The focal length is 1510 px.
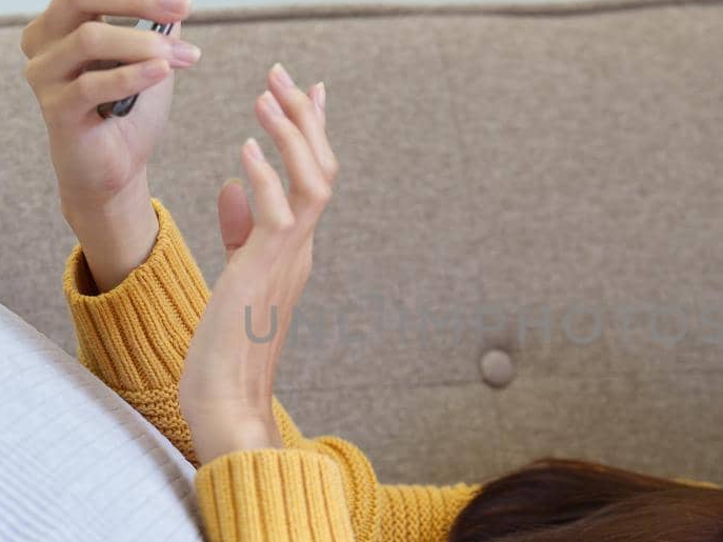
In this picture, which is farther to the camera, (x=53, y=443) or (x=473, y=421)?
(x=473, y=421)

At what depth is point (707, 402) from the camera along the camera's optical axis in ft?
4.38

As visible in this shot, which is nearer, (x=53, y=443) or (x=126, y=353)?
(x=53, y=443)

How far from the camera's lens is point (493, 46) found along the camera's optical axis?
1.36 m

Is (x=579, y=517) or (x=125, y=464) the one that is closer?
(x=125, y=464)

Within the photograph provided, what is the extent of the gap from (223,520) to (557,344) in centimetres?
56

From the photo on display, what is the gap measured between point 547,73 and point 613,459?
0.35 m

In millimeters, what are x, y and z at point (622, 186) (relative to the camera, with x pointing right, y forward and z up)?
(233, 1338, 75)

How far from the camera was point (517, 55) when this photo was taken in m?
1.36

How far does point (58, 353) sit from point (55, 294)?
37cm

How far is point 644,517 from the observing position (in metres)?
1.11

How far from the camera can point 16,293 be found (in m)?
1.22

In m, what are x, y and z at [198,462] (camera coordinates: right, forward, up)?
(-0.10, 0.97, -0.12)

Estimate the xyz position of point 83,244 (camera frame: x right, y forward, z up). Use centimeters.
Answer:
(-19, 106, 2)

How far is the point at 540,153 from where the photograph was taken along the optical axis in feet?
4.38

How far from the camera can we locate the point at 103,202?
3.37 feet

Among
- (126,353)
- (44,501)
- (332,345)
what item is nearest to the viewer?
(44,501)

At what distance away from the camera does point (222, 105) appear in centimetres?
129

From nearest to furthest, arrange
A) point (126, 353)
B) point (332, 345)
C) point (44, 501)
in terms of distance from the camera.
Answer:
point (44, 501) < point (126, 353) < point (332, 345)

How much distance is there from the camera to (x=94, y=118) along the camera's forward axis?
99 centimetres

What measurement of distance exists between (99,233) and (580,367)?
48 centimetres

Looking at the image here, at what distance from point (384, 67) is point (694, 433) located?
43 centimetres
